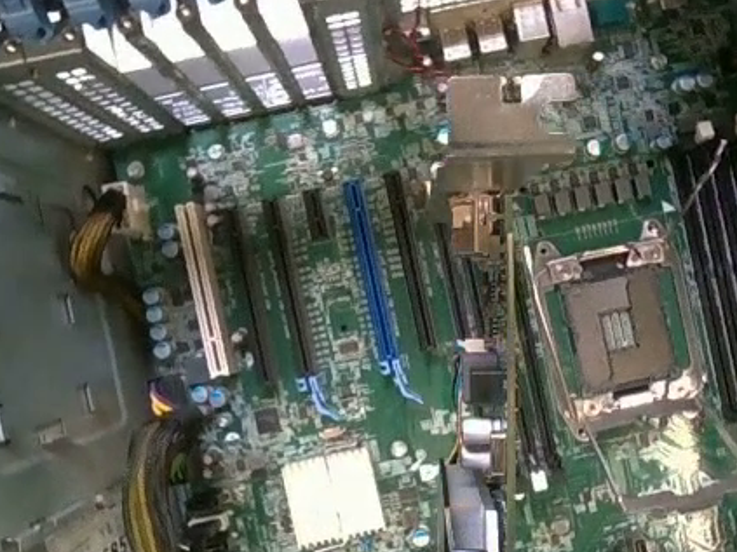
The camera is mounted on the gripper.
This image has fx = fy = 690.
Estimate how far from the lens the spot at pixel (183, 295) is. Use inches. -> 14 inches
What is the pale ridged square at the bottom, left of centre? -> It is a metal heatsink on the motherboard.
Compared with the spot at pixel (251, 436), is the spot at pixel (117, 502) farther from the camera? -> no
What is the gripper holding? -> The gripper doesn't appear to be holding anything.
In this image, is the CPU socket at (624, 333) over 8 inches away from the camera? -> yes
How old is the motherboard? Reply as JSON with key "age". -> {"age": "can't tell from the photo"}
